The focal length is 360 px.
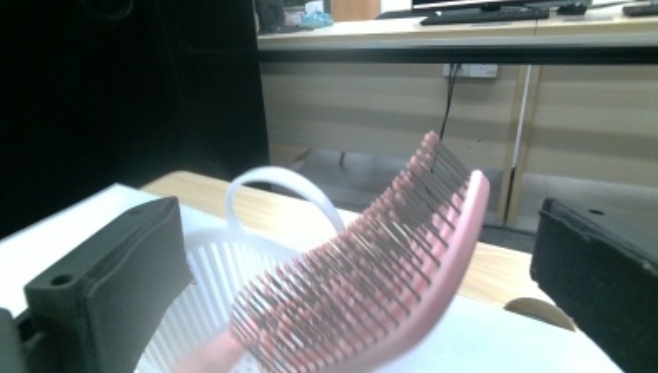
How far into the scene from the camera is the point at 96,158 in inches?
51.07

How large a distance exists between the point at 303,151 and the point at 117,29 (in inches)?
43.13

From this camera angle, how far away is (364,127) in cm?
152.2

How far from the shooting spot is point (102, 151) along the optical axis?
1317 mm

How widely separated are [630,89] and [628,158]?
0.700 feet

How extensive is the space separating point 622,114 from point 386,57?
0.73 m

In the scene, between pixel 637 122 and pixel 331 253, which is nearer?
pixel 331 253

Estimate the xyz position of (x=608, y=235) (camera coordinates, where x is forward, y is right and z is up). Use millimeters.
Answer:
(71, 54, -9)

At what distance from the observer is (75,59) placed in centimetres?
119.8

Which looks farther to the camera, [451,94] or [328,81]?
[328,81]

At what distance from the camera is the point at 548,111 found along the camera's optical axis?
1.17 meters

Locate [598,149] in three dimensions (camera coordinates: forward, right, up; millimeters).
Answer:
(1148, 850, 116)

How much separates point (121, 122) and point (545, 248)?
60.87 inches

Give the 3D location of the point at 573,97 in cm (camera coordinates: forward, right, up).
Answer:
(111.8, 75.2, 27.3)

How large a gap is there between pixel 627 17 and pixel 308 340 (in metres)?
1.33

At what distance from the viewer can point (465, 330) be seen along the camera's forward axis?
0.845 feet

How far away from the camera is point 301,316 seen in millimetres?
125

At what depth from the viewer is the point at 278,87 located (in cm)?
165.3

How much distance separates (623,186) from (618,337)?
4.692 feet

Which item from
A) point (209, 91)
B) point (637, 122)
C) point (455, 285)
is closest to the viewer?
point (455, 285)

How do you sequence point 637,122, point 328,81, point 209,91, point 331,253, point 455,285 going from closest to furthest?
point 455,285
point 331,253
point 637,122
point 209,91
point 328,81

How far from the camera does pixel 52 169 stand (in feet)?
3.87

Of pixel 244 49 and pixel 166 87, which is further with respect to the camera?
pixel 166 87
